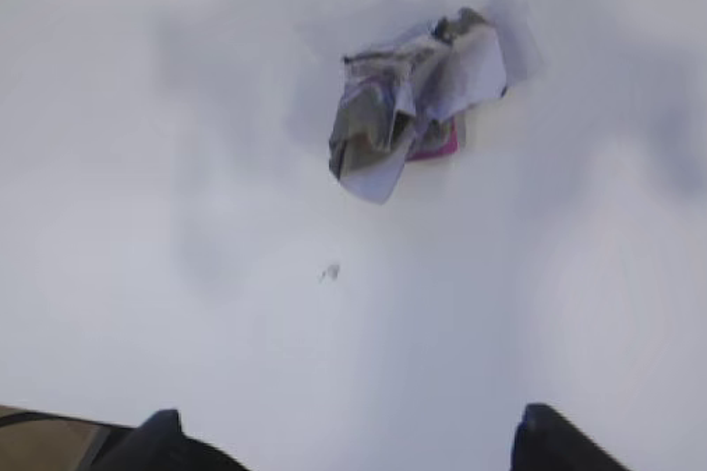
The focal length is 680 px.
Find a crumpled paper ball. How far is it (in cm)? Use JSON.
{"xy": [407, 99], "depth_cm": 18.2}
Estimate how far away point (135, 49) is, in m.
0.230
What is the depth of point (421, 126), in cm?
19.5
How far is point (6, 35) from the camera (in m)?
0.241
